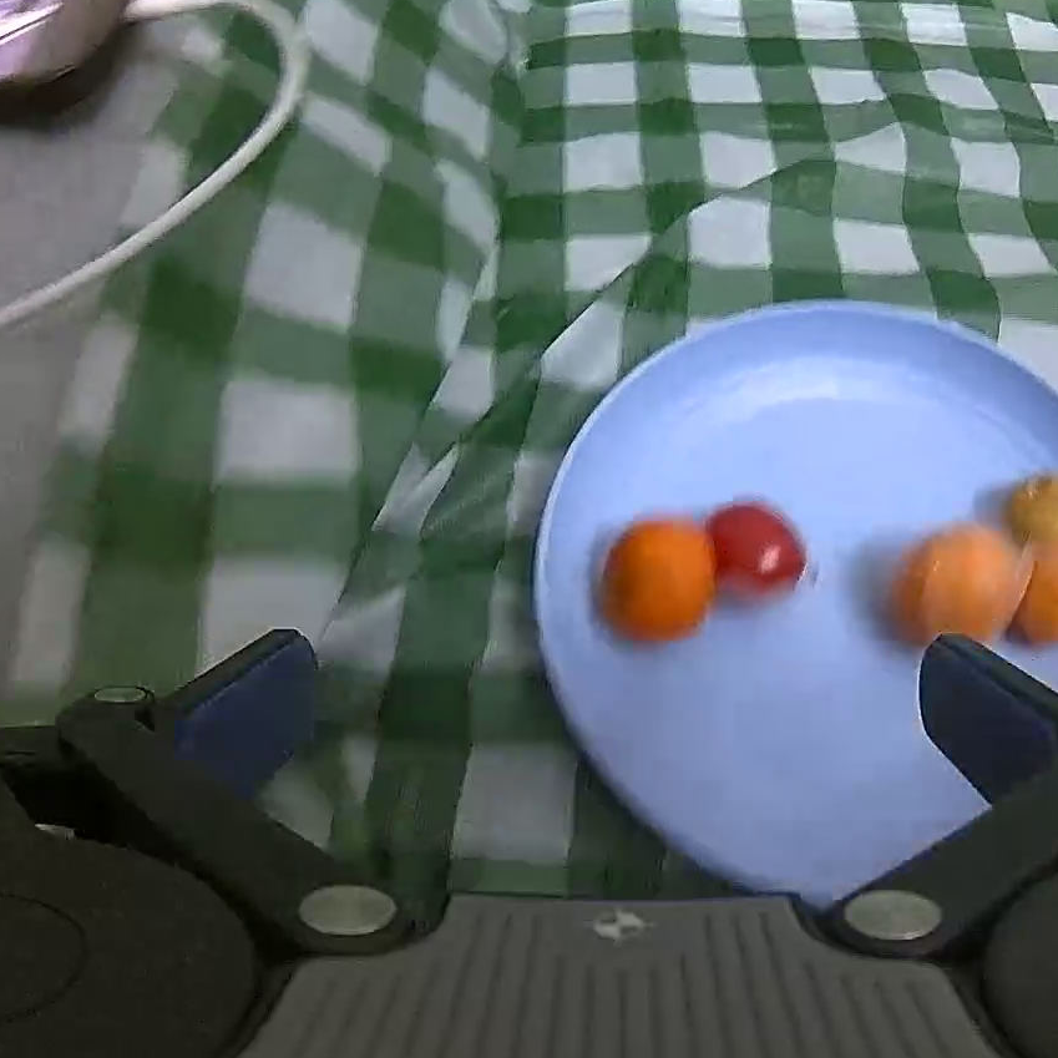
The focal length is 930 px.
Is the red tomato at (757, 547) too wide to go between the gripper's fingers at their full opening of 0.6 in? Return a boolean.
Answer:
true
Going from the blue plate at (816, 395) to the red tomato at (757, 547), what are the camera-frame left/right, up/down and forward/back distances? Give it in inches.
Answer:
left: 1.1 in / down: 1.8 in / back: 2.0 in
